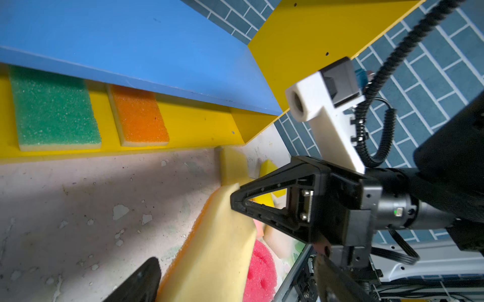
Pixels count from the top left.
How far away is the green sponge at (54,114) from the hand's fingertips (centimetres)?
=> 26.4
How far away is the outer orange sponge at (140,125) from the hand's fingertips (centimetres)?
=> 25.7
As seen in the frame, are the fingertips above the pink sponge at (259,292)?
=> yes
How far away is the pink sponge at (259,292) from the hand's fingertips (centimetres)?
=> 24.3
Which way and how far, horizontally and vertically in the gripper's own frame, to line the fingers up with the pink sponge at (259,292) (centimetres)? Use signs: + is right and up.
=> 4.2, -21.6
